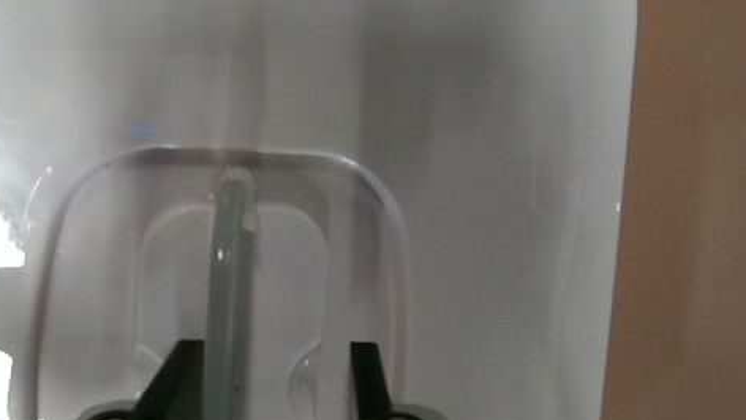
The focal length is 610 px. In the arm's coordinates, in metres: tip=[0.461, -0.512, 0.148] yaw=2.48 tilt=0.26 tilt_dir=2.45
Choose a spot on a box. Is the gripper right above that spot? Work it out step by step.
Box: pixel (437, 46)
Spot straight below the gripper: (267, 360)
Error right in the image ≈ 0.044 m
Error up in the image ≈ 0.087 m
Image right, in the arm's axes = (cos(yaw), sin(yaw)) = (cos(2.48), sin(2.48)) = (-0.789, 0.614)
Image up, in the arm's axes = (-sin(yaw), cos(yaw)) = (-0.614, -0.789)
Move = error right · image right + error up · image up = 0.044 · (-0.789, 0.614) + 0.087 · (-0.614, -0.789) = (-0.088, -0.042) m
Goal = tip + move = (0.461, -0.512) + (-0.088, -0.042) = (0.373, -0.554) m
Distance to move = √((-0.088)² + (-0.042)²) = 0.098 m
Lined up (within 0.02 m)? 0.098 ≥ 0.02, so no
